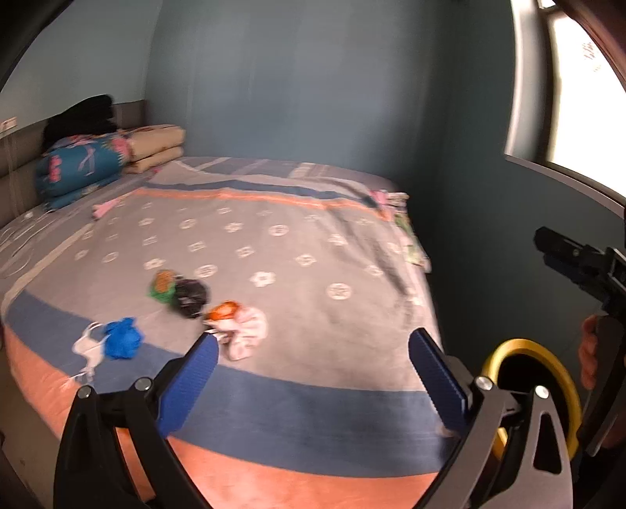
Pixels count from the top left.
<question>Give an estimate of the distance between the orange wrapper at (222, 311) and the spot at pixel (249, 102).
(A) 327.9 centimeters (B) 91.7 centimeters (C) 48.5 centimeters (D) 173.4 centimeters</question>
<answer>(D)</answer>
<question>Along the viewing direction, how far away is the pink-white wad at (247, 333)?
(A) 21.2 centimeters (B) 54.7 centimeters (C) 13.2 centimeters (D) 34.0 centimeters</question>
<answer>(D)</answer>
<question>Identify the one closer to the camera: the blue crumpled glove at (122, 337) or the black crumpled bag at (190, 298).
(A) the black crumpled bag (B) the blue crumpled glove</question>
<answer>(B)</answer>
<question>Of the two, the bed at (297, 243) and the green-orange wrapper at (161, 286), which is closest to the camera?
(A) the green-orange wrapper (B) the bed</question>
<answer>(A)</answer>
